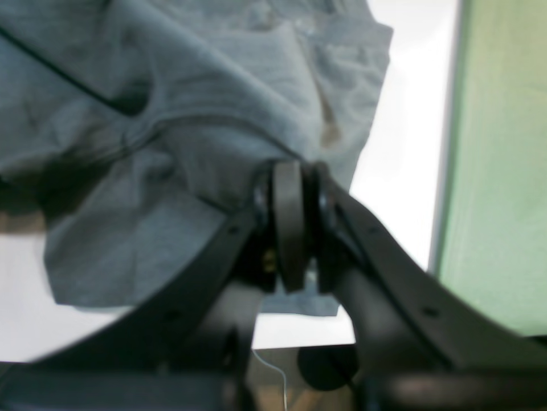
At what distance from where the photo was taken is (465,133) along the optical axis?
0.233m

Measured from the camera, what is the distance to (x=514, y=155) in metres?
0.244

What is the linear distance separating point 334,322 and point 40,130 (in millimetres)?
200

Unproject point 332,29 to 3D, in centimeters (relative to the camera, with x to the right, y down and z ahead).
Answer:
(3.6, -10.6, 18.6)

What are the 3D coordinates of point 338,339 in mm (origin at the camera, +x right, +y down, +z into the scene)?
(48, 98, 224)

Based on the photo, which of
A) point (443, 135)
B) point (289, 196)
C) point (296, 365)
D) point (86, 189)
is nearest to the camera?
point (289, 196)

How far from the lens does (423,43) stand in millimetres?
224

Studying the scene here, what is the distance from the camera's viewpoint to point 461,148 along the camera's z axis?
232 mm

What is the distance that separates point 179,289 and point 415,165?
210 millimetres

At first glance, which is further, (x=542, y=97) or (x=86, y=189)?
(x=542, y=97)

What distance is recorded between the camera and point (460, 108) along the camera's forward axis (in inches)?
9.09

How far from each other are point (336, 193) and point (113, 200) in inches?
4.36

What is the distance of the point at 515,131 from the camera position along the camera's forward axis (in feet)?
0.798

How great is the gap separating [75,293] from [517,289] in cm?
32.1

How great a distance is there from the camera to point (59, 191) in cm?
15.7

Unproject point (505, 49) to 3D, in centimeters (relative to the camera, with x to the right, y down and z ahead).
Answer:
(19.1, -12.8, 23.8)

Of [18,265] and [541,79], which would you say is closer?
[18,265]

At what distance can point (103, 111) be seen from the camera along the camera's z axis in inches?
5.98

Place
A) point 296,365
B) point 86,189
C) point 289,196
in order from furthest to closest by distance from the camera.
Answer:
1. point 296,365
2. point 86,189
3. point 289,196

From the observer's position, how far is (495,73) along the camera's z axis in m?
0.237

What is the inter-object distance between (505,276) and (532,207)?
6.6 centimetres

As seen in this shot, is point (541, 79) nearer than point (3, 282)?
No
